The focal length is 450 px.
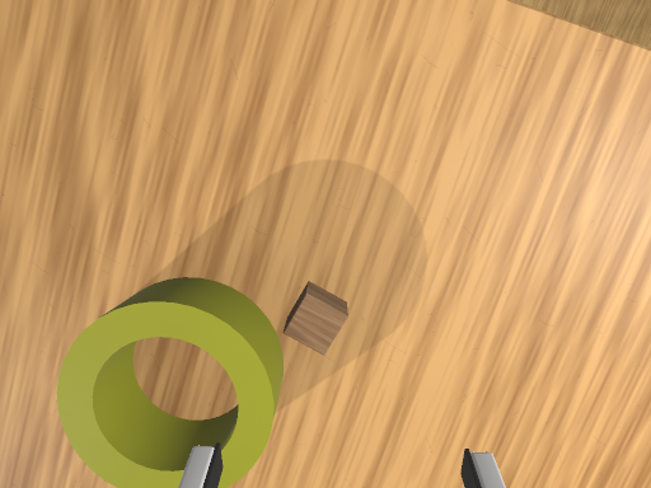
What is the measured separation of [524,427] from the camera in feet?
0.93

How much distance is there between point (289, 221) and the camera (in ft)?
0.86

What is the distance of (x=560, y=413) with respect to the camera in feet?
0.92

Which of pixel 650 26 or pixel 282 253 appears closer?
pixel 282 253

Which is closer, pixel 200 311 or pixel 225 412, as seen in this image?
pixel 200 311

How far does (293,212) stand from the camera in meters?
0.26

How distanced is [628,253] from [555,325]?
0.06m

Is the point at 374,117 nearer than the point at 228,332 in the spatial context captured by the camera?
No

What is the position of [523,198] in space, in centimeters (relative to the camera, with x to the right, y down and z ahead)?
(11.4, -2.6, 25.8)

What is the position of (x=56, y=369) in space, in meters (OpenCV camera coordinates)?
(-0.169, 0.079, 0.280)

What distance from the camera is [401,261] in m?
0.27

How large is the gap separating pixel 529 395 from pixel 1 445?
34.1 cm

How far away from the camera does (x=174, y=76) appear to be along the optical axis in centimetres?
24.8

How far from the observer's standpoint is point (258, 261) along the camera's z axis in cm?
26.6

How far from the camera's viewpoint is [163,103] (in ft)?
0.82

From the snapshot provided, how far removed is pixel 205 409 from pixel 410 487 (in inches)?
5.62

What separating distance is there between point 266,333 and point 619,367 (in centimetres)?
21.8
